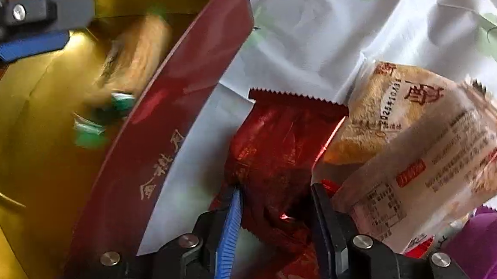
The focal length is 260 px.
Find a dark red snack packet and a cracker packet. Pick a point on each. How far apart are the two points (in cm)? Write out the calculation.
Dark red snack packet: at (274, 151), depth ≈ 10.7 cm
Cracker packet: at (465, 151), depth ≈ 7.0 cm
Difference in the image plane ≈ 6.3 cm
Depth difference = 10.7 - 7.0 = 3.7 cm
Straight-line distance = sqrt(difference in the image plane^2 + depth difference^2) = sqrt(6.3^2 + 3.7^2) = 7.3 cm
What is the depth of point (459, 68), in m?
0.143
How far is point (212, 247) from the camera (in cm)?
7.1
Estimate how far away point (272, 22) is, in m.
0.185
